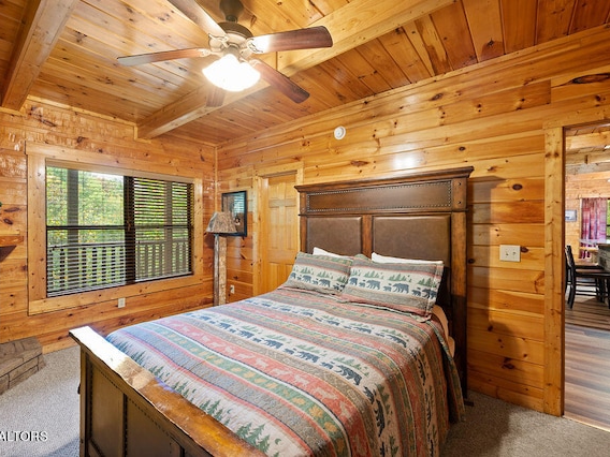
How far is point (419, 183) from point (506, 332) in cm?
131

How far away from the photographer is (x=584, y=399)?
7.81 ft

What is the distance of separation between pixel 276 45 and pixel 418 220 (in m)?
1.69

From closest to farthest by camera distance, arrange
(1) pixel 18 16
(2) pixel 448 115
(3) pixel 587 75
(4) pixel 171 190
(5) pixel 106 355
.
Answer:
1. (5) pixel 106 355
2. (1) pixel 18 16
3. (3) pixel 587 75
4. (2) pixel 448 115
5. (4) pixel 171 190

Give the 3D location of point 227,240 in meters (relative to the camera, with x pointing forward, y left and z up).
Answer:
(4.31, 1.17, -0.18)

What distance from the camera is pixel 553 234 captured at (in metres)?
2.13

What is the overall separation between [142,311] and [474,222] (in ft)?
12.4

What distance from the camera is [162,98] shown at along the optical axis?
2.87 m

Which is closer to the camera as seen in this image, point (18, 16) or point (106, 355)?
point (106, 355)

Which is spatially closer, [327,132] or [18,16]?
[18,16]

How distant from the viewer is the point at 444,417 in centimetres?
180

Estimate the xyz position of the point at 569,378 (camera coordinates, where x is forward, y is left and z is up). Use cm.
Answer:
(270, -232, -132)

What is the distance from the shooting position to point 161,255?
389 cm

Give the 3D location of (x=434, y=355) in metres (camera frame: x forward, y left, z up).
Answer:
(1.76, -0.75, -0.74)

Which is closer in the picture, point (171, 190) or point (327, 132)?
point (327, 132)

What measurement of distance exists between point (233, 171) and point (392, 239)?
2591mm

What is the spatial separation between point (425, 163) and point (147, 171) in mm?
3224

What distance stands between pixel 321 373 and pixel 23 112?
143 inches

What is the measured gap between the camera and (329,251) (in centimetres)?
299

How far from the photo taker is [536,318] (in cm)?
221

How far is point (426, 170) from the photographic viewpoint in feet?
8.62

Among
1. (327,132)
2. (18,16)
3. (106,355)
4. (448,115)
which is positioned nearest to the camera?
(106,355)

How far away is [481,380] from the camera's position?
2420 mm
